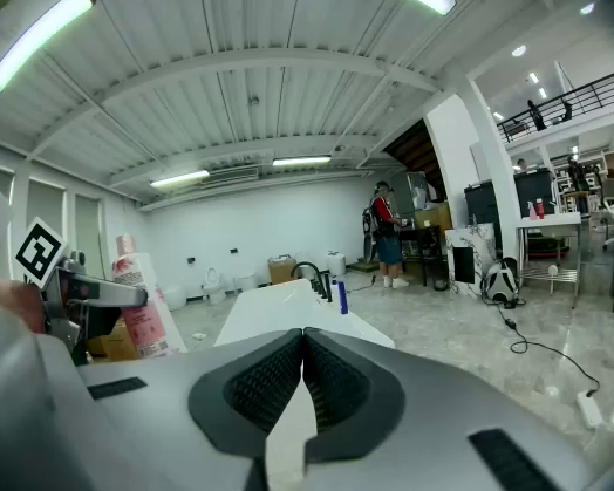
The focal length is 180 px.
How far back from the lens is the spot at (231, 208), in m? I'd say 4.04 meters.
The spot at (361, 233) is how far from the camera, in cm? It's 487 centimeters away.
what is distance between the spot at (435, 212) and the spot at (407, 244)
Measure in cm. 75 centimeters
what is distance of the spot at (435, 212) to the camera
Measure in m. 2.42 meters or so.
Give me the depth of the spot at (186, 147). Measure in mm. It's about 2399 millimeters away.
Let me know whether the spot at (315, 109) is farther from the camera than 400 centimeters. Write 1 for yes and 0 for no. 0
